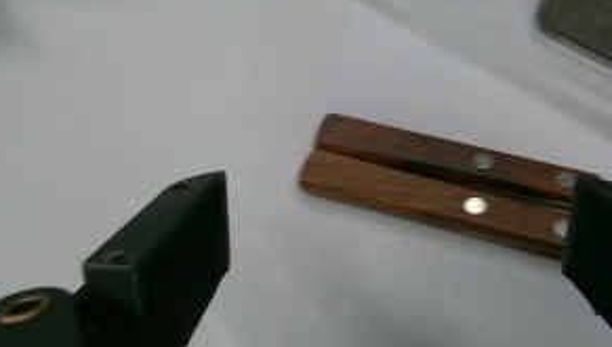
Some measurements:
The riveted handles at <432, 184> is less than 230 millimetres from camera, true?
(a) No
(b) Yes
(b)
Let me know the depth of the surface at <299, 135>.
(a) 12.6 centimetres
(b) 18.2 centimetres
(b)
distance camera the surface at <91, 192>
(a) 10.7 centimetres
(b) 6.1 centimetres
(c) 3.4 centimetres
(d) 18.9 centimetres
(d)
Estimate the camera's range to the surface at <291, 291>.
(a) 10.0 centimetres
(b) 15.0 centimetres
(b)
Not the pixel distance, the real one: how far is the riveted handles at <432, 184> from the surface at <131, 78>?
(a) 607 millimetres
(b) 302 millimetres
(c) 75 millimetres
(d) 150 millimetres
(d)
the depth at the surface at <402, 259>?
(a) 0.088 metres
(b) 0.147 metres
(b)
